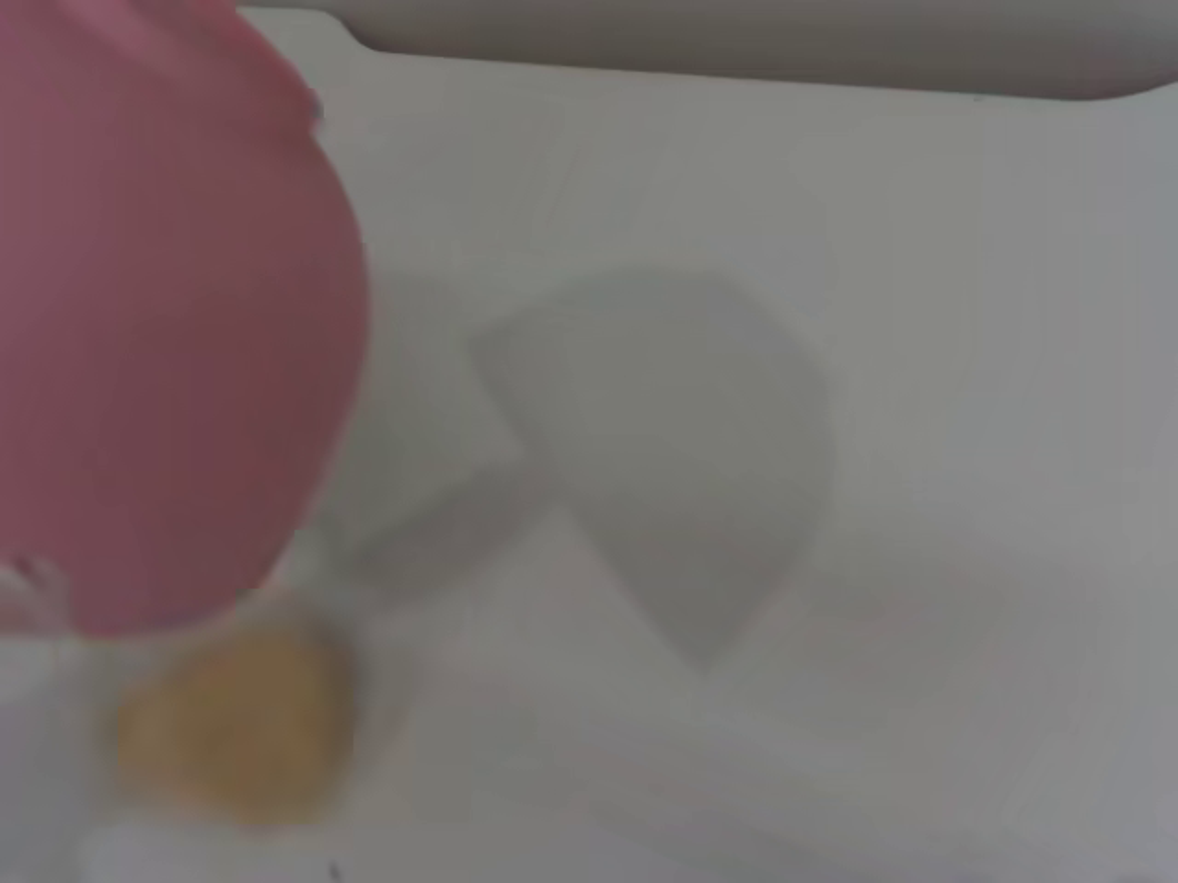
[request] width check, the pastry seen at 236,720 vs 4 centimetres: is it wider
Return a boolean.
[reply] True
